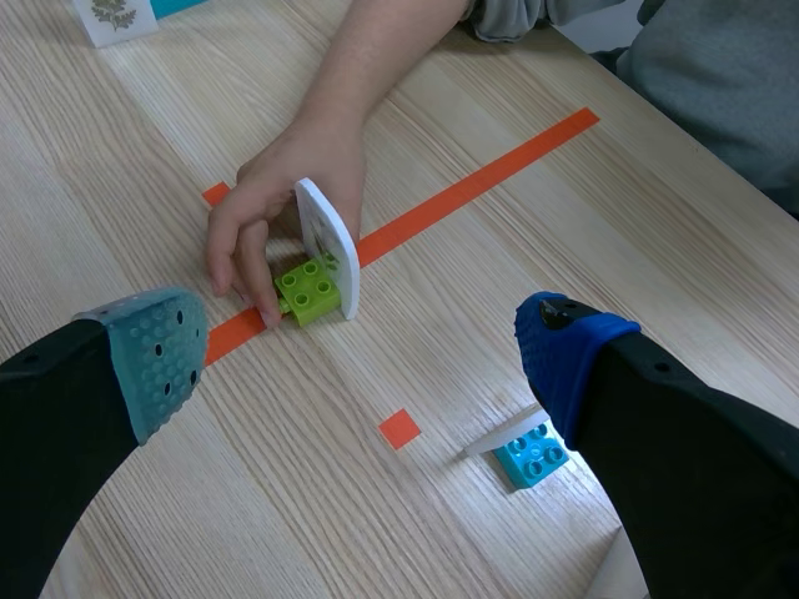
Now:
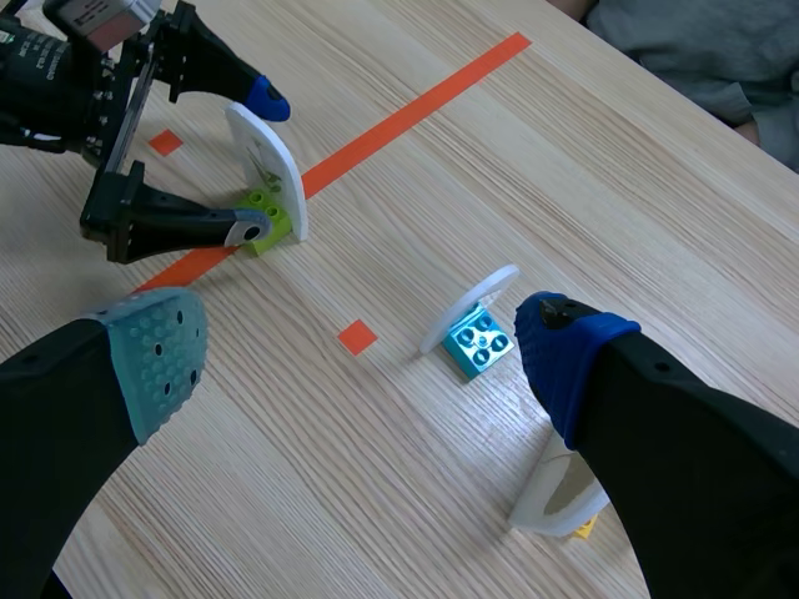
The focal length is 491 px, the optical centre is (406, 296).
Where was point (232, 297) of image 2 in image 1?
[272, 371]
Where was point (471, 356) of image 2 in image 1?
[521, 466]
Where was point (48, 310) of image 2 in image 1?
hidden
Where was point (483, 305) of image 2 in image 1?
[538, 413]
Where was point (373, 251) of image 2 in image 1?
[424, 334]
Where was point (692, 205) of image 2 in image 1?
[763, 310]
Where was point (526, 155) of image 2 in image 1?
[589, 240]
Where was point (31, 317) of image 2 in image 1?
hidden
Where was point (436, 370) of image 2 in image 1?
[481, 474]
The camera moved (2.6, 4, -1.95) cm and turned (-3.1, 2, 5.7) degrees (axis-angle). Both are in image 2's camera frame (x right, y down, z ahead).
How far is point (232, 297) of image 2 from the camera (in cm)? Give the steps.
Match in image 1: (272, 371)
Lens distortion: small
Without the rotation = (272, 371) rotated by (3.1, -2, -5.7) degrees = (261, 358)
Parallax in y = 358 − 297 = 61 px
Pixels from centre = 358 − 296 = 62 px
Depth = (focal length × move down − pixels from centre × move ahead) ÷ parallax = (491 × 4 − 62 × (-1.95)) ÷ 61 = (1964 − (-120.9)) ÷ 61 = 2084.9 ÷ 61 = 34.2 cm
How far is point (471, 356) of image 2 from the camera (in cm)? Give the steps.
Match in image 1: (521, 466)
Lens distortion: small
Without the rotation = (521, 466) rotated by (3.1, -2, -5.7) degrees = (516, 425)
Parallax in y = 425 − 356 = 69 px
Pixels from centre = 425 − 296 = 129 px
Depth = (focal length × move down − pixels from centre × move ahead) ÷ parallax = (491 × 4 − 129 × (-1.95)) ÷ 69 = (1964 − (-251.55)) ÷ 69 = 2215.55 ÷ 69 = 32.1 cm
